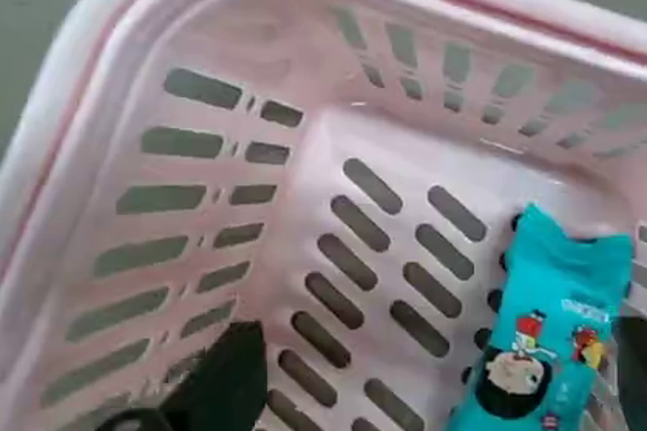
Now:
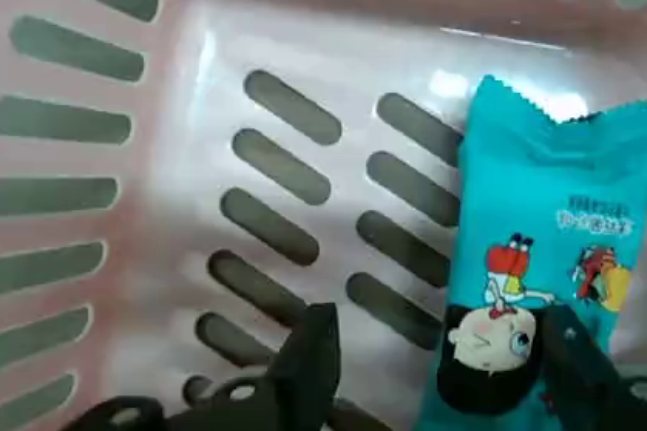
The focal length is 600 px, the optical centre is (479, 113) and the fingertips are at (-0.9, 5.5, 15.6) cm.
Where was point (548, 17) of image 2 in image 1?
[546, 154]
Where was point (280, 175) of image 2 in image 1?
[358, 229]
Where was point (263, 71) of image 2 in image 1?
[356, 159]
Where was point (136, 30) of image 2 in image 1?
[290, 134]
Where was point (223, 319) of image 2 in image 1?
[309, 315]
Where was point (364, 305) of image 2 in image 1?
[400, 322]
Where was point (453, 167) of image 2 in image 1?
[472, 242]
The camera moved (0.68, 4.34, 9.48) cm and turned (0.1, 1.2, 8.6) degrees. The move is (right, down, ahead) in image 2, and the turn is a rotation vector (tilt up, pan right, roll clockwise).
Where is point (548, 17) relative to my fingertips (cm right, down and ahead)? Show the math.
Match in image 1: (546, 154)
Lens distortion: small
With the camera's turn undone = (546, 154) rotated by (-0.1, -1.2, -8.6) degrees = (539, 145)
Disparity in y = 145 − 17 = 128 px
Pixels from centre = 145 − 113 = 32 px
Depth = (focal length × move down − pixels from centre × move ahead) / disparity = (600 × 4.34 − 32 × 9.48) / 128 = (2604 − 303.36) / 128 = 2300.64 / 128 = 18.0 cm
Right of the camera = (x − centre x) × depth / focal length = (548 − 479) × 18.0 / 600 = 2.1 cm
Down from the camera = (y − centre y) × depth / focal length = (17 − 113) × 18.0 / 600 = -2.9 cm
From the fingertips = (right, down, depth) − fingertips = (2.1, -2.9, 18.0) − (-0.9, 5.5, 15.6) = (3.0, -8.4, 2.4) cm
Would closing now pinch that exact spot? no
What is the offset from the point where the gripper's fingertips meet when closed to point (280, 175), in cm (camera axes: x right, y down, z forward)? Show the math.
Match in image 1: (358, 229)
Lens distortion: small
With the camera's turn undone = (358, 229) rotated by (-0.1, -1.2, -8.6) degrees = (364, 248)
Disparity in x = 364 − 280 = 84 px
Pixels from centre = 364 − 479 = -115 px
Depth = (focal length × move right − pixels from centre × move ahead) / disparity = (600 × 0.68 − (-115) × 9.48) / 84 = (408 − (-1090.2)) / 84 = 1498.2 / 84 = 17.8 cm
Right of the camera = (x − centre x) × depth / focal length = (280 − 479) × 17.8 / 600 = -5.9 cm
Down from the camera = (y − centre y) × depth / focal length = (175 − 113) × 17.8 / 600 = 1.8 cm
From the fingertips = (right, down, depth) − fingertips = (-5.9, 1.8, 17.8) − (-0.9, 5.5, 15.6) = (-5.0, -3.7, 2.2) cm
Would closing now pinch that exact spot? no
